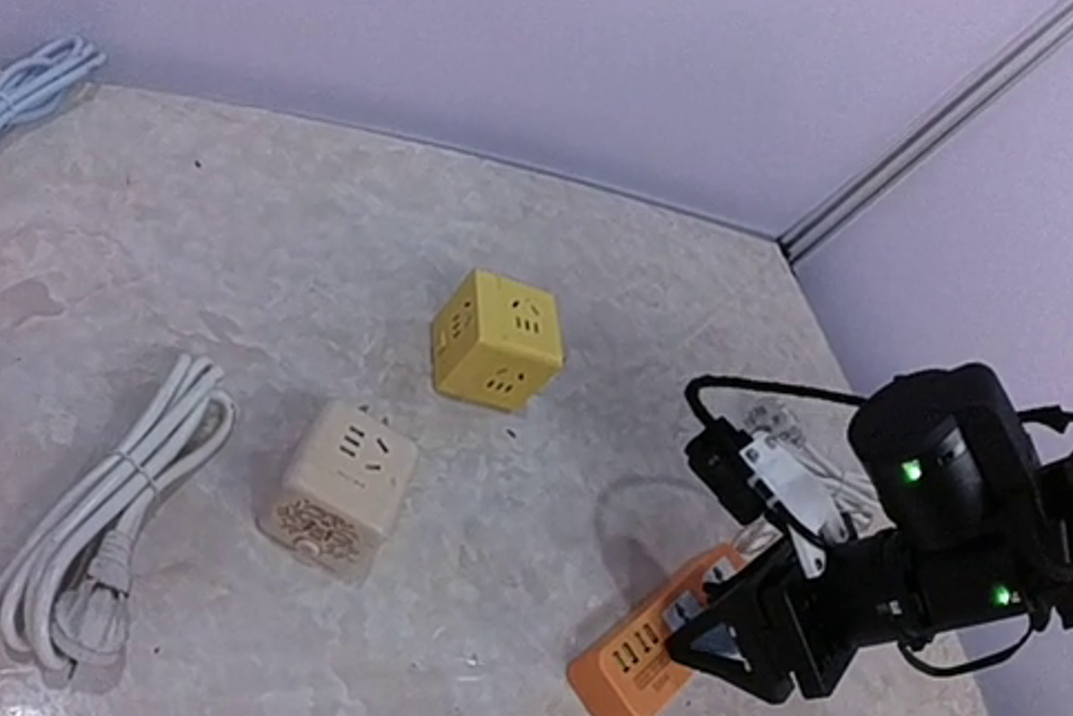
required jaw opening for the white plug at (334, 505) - 5.5 centimetres
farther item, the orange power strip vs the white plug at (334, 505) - The orange power strip
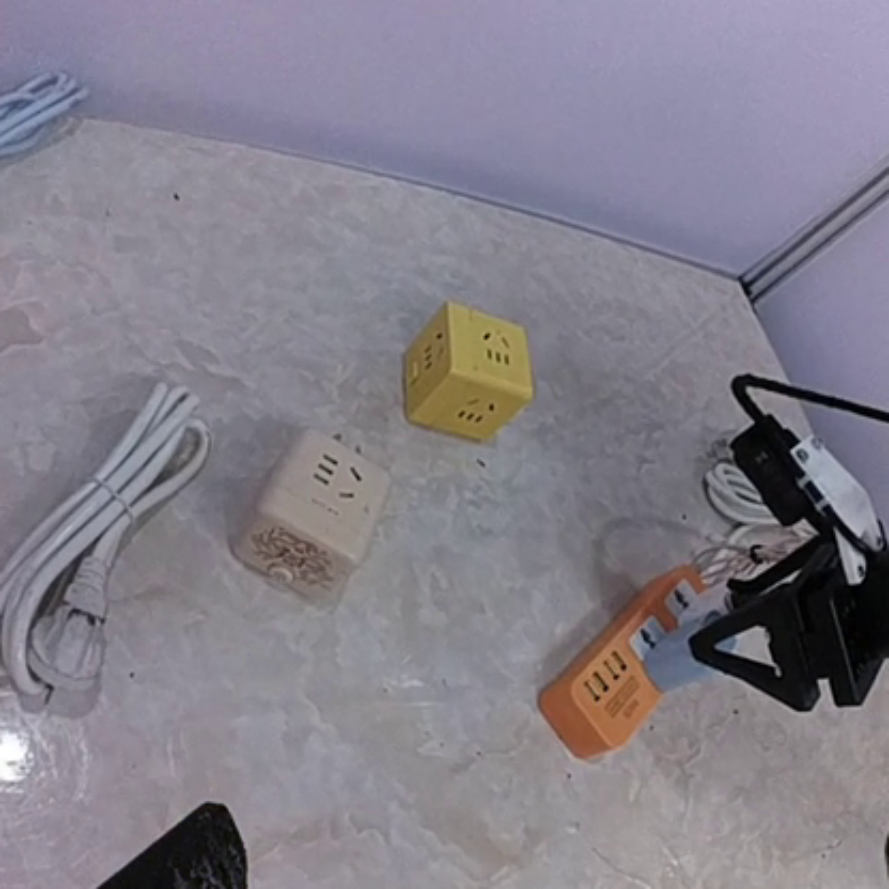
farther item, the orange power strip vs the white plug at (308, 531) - The orange power strip
